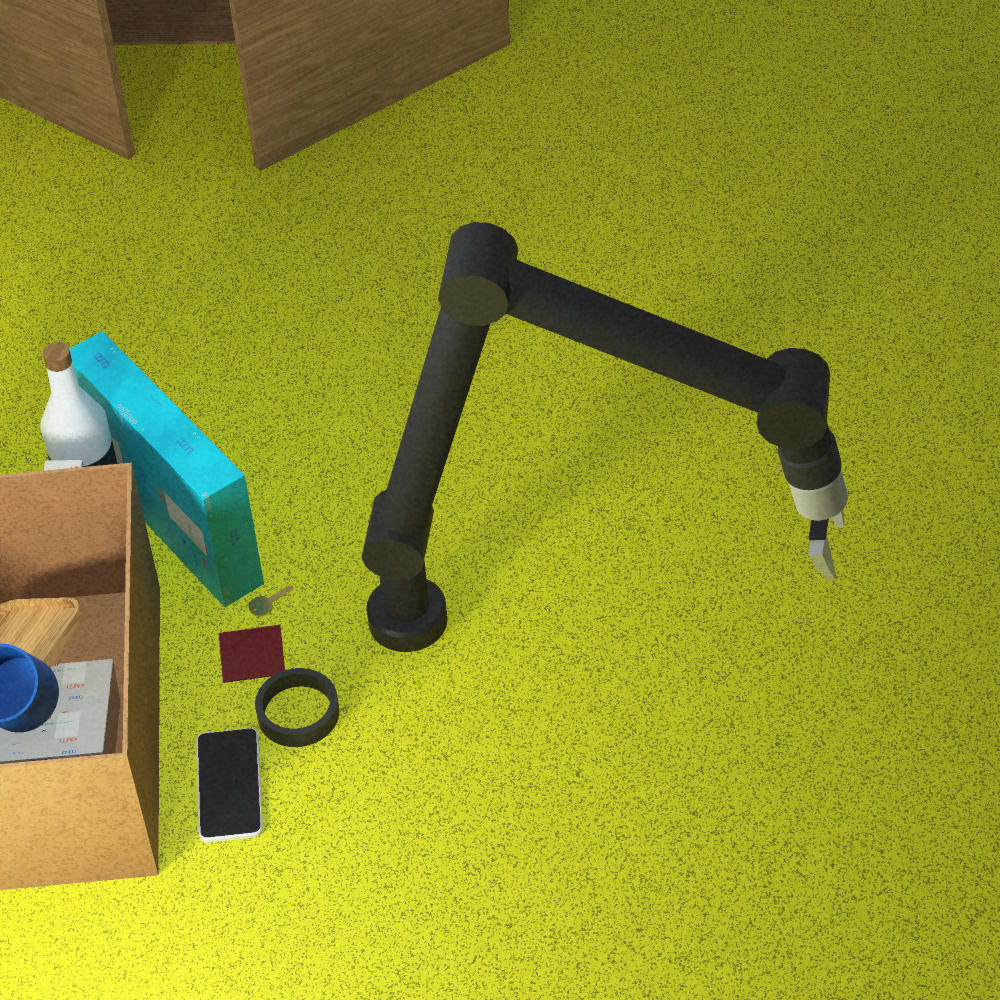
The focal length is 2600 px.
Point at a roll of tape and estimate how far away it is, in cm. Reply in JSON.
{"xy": [292, 681], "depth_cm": 294.2}
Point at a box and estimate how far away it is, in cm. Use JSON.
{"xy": [175, 472], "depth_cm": 291.9}
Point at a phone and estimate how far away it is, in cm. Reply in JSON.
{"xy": [229, 785], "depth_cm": 285.6}
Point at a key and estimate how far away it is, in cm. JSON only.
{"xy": [266, 602], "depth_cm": 303.0}
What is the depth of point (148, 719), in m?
2.830
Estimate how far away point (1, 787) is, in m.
2.649
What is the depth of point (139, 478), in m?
3.047
